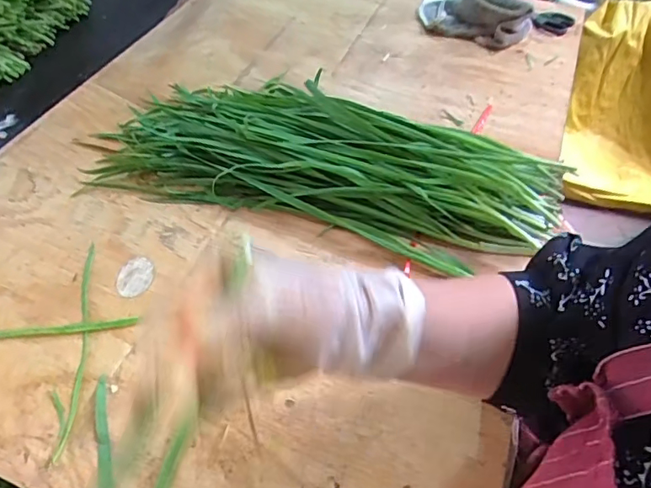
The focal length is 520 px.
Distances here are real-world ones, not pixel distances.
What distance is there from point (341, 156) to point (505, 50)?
431 millimetres

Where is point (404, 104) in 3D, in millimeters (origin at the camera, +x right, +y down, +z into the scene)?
(105, -185, 683)

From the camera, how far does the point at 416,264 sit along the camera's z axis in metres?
0.491

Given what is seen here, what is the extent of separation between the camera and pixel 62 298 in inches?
18.36

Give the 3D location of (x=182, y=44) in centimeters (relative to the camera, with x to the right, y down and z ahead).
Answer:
(-21.0, -29.4, 75.7)

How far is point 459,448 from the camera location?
0.383m

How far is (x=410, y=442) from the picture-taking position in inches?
15.22

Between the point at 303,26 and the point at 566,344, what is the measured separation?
670mm

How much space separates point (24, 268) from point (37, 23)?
477 millimetres

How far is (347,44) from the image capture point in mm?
774

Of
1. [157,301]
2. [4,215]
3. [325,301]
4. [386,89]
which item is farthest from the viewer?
[386,89]

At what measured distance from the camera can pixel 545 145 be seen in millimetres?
626

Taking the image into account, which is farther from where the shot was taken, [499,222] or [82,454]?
[499,222]

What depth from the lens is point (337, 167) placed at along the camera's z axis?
51.1 cm

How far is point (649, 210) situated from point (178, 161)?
122.3cm

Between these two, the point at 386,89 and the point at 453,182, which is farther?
the point at 386,89

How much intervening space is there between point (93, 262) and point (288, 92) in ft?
0.947

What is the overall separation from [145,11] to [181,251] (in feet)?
1.889

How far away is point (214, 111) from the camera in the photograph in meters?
0.609

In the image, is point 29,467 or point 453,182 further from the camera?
point 453,182

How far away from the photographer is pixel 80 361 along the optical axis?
1.404 feet

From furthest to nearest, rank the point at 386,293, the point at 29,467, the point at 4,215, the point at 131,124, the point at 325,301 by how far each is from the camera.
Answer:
1. the point at 131,124
2. the point at 4,215
3. the point at 29,467
4. the point at 386,293
5. the point at 325,301

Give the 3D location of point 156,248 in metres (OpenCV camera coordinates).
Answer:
(-0.166, 0.004, 0.506)
